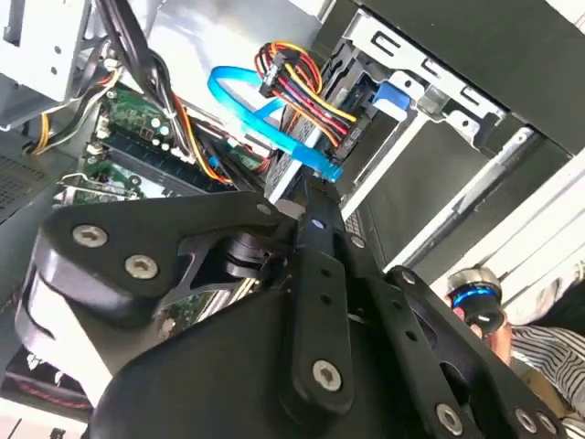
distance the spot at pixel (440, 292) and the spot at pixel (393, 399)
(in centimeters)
41.7 centimeters.
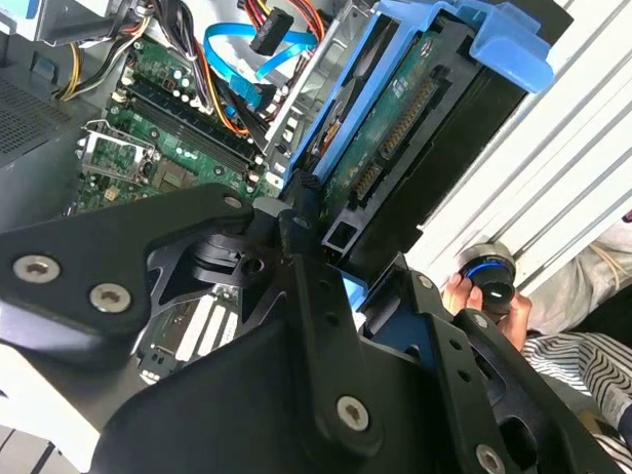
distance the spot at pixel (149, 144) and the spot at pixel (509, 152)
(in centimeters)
37.8 centimeters.
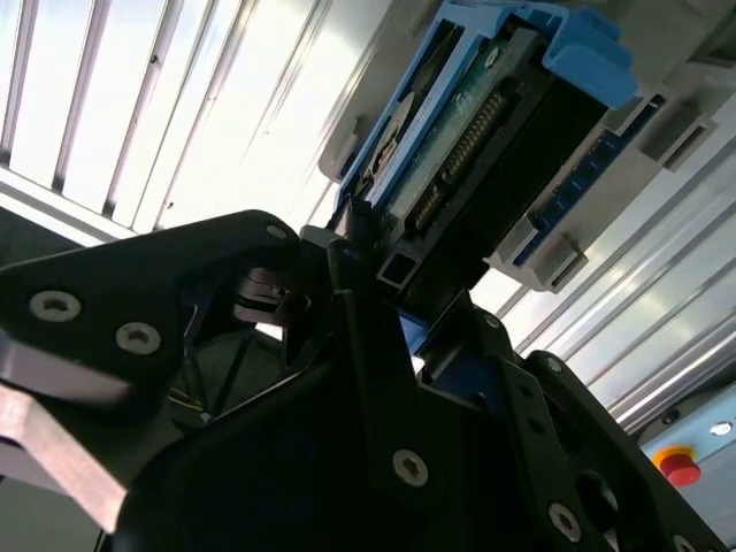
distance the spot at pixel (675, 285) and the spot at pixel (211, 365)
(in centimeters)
134.7 centimeters.
